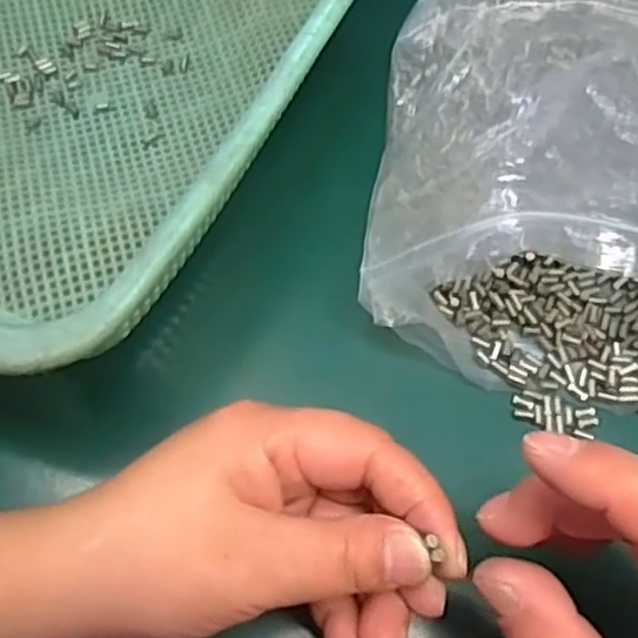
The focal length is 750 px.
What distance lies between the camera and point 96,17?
377 millimetres

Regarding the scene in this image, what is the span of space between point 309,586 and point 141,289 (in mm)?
101

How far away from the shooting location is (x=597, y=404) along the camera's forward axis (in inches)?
12.00

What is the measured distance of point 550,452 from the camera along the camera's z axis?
188 mm

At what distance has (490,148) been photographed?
1.080 feet

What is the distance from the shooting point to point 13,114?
0.351 metres

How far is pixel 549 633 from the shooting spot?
207mm

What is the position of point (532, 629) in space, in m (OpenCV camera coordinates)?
(0.056, 0.080, 0.208)

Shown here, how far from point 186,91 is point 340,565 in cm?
24.4

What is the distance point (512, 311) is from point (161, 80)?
203mm

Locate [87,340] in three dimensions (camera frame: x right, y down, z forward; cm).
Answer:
(-7.1, 0.5, 23.1)

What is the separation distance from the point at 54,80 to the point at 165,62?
55mm

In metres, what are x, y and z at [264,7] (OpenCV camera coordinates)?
(-0.028, -0.163, 0.376)

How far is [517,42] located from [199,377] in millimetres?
216

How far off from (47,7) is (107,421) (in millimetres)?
226

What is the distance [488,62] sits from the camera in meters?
0.349

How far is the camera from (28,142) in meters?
0.344

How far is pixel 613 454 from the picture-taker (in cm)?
18.4
